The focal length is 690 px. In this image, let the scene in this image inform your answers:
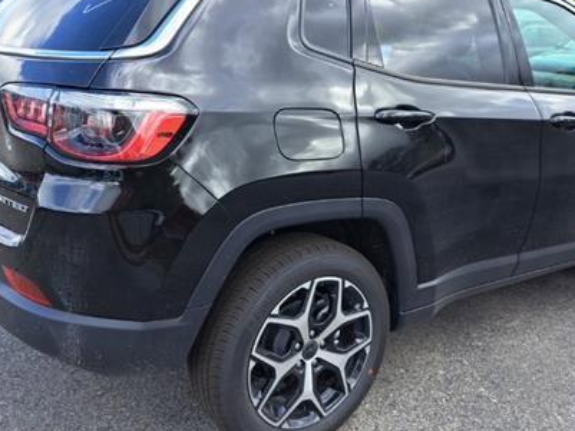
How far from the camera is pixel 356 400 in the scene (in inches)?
109

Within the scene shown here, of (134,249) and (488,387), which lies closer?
(134,249)

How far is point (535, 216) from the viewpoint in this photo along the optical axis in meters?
3.21

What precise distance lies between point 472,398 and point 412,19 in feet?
5.43

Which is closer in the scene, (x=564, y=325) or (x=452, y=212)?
(x=452, y=212)

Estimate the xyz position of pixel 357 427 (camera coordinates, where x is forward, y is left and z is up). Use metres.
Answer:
(2.83, -0.29, -0.86)

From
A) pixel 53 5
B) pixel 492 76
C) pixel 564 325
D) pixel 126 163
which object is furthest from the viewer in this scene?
pixel 564 325

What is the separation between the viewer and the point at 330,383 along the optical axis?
2.74m

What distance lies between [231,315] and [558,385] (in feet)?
5.48

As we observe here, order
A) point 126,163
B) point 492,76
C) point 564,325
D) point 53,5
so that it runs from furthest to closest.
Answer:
1. point 564,325
2. point 492,76
3. point 53,5
4. point 126,163

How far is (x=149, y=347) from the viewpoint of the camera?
2.28 metres

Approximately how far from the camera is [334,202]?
2.46 meters

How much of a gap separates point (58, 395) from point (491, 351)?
2034 millimetres

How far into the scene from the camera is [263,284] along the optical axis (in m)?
2.38

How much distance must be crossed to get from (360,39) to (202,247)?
101cm

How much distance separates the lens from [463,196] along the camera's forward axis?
2.87m

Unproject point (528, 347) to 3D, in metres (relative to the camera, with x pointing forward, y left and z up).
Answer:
(3.48, -1.22, -0.67)

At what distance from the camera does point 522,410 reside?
2935mm

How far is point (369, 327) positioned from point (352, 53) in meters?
1.07

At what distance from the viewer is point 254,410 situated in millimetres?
2502

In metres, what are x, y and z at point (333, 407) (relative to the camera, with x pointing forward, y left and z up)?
(2.71, -0.18, -0.75)

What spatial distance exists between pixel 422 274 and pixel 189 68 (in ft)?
4.33
